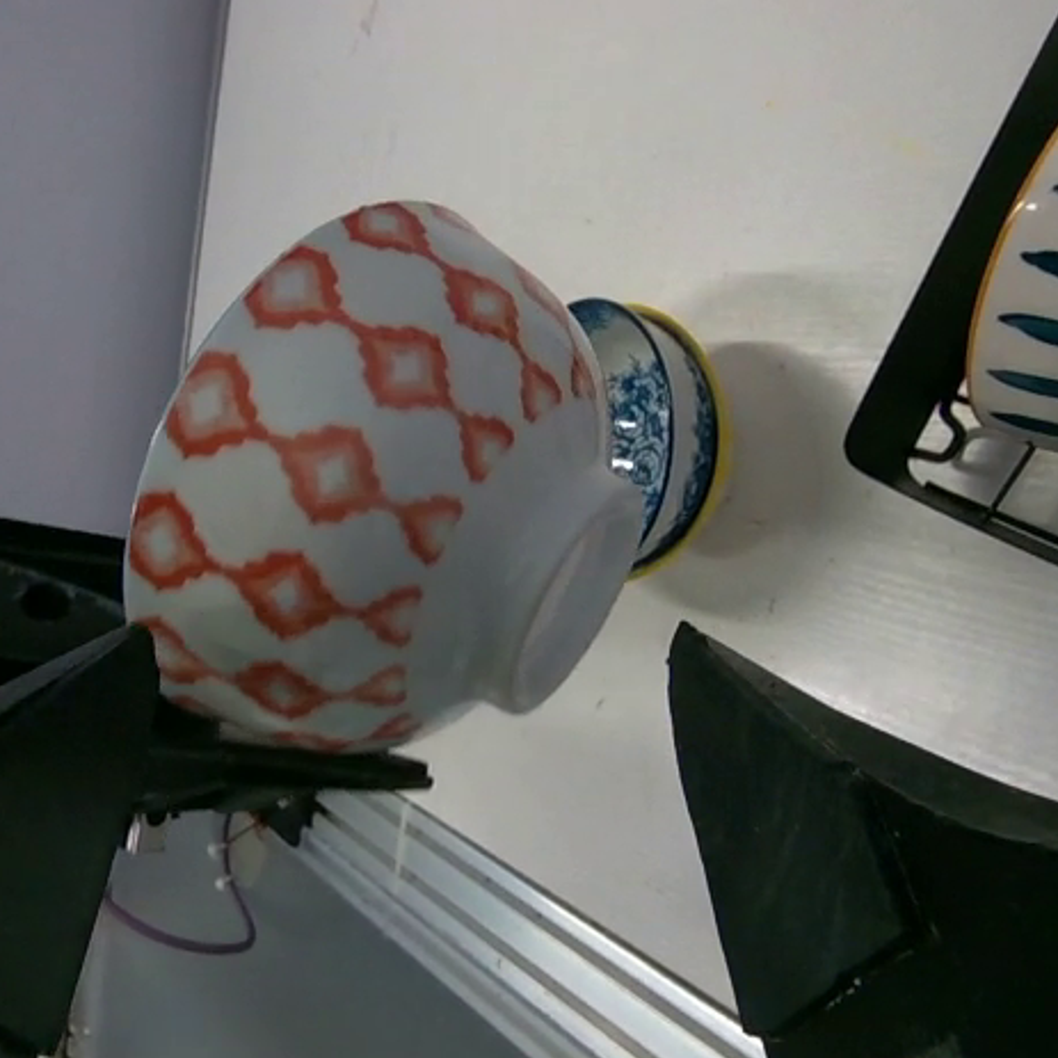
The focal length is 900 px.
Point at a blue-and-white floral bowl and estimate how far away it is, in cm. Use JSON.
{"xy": [668, 430], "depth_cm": 33.5}
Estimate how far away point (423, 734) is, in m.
0.174
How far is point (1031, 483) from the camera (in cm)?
30.6
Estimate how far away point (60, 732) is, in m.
0.113
